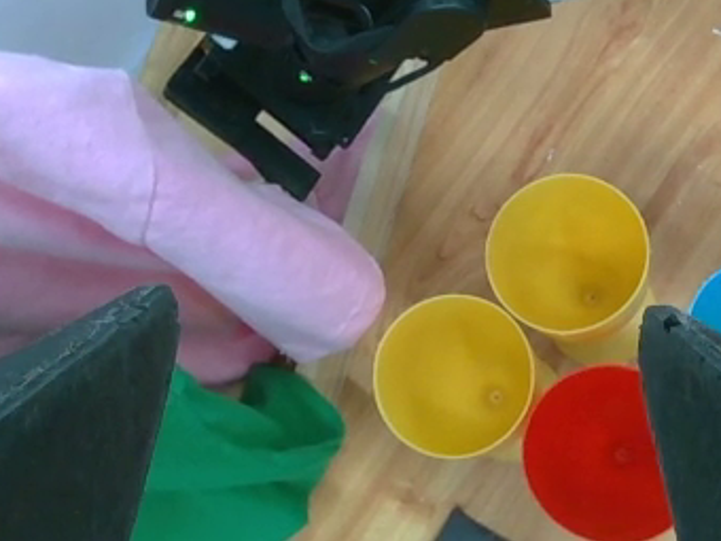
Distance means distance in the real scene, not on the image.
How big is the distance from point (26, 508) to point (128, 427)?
32 millimetres

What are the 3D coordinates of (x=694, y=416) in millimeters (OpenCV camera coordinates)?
(48, 21, 118)

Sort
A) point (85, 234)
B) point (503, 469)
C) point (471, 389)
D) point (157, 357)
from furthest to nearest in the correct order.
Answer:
point (503, 469), point (471, 389), point (85, 234), point (157, 357)

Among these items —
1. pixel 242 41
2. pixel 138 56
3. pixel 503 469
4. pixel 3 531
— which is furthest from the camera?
pixel 138 56

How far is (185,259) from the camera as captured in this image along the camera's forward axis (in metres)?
0.358

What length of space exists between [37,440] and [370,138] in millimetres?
559

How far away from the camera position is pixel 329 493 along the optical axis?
1.979 feet

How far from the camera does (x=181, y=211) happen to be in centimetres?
32.7

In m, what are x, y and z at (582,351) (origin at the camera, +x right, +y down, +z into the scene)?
(0.125, 0.045, 0.465)

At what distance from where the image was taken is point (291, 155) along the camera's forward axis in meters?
0.481

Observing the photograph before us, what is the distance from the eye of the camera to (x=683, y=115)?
578mm

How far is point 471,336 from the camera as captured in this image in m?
0.468

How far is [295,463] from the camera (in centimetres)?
48.6

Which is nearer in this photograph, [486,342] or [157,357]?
[157,357]

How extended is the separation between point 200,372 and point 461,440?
0.204 m

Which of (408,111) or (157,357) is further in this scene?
(408,111)

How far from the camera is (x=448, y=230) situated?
24.39 inches

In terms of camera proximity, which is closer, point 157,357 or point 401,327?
point 157,357

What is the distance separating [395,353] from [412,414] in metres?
0.036

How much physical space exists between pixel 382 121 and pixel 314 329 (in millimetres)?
212

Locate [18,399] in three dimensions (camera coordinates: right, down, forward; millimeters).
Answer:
(-38, 14, 96)

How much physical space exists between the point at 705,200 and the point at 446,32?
318mm

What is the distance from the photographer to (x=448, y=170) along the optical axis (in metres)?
0.631
